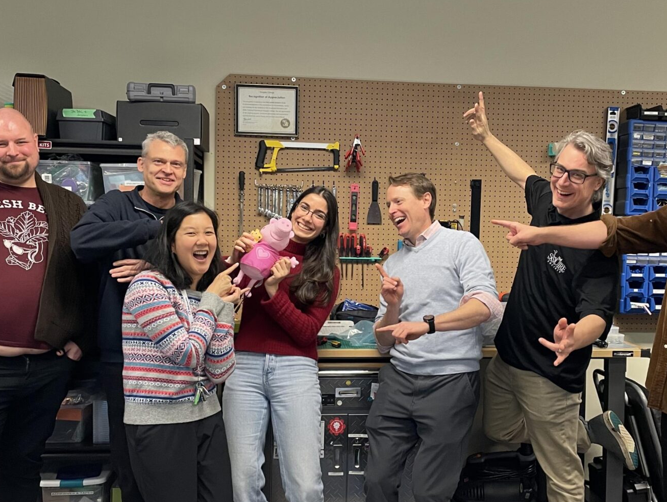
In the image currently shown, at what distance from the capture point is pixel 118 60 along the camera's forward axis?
12.0 ft

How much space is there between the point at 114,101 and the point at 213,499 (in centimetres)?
228

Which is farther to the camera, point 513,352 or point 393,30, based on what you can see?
point 393,30

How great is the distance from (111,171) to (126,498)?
4.85 ft

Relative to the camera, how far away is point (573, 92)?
378 cm

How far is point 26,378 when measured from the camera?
2.38 meters

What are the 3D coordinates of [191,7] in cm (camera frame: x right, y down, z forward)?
(-76, -131, 367)

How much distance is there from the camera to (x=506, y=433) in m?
2.83

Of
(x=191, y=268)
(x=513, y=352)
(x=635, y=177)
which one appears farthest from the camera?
(x=635, y=177)

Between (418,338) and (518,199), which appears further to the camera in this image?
(518,199)

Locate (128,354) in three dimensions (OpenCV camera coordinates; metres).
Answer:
(-0.64, 0.32, 2.12)

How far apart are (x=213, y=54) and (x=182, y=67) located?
0.18 meters

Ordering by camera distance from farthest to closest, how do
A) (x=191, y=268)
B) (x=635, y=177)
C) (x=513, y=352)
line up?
(x=635, y=177) → (x=513, y=352) → (x=191, y=268)

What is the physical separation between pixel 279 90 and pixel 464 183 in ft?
3.78

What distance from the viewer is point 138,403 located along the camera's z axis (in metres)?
2.09

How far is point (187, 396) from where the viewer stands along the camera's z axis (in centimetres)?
212

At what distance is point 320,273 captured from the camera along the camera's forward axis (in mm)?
2501

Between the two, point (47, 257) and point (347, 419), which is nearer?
point (47, 257)

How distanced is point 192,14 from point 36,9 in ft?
2.62

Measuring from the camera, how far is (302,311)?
8.26 ft

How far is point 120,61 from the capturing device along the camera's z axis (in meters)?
3.66

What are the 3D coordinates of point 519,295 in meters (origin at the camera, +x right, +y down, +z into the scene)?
(0.75, 0.18, 2.62)

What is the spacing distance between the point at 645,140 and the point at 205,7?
2.51 m
